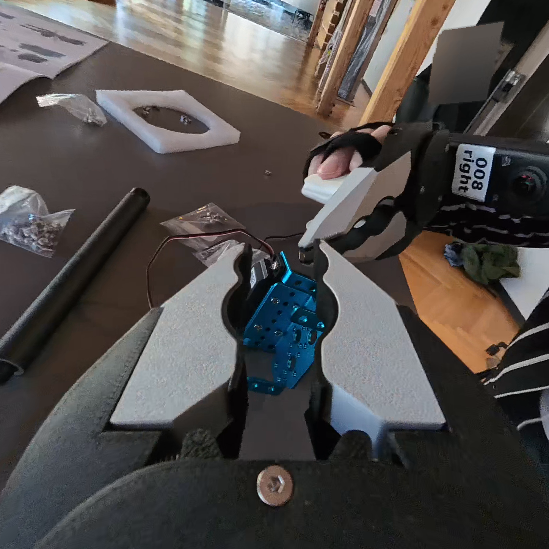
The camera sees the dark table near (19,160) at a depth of 0.250 meters.
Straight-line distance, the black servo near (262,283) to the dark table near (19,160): 0.232 meters.
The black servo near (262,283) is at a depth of 0.171 meters.
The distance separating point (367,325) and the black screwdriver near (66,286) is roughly 0.164 meters.
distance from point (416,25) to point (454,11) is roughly 3.323 meters
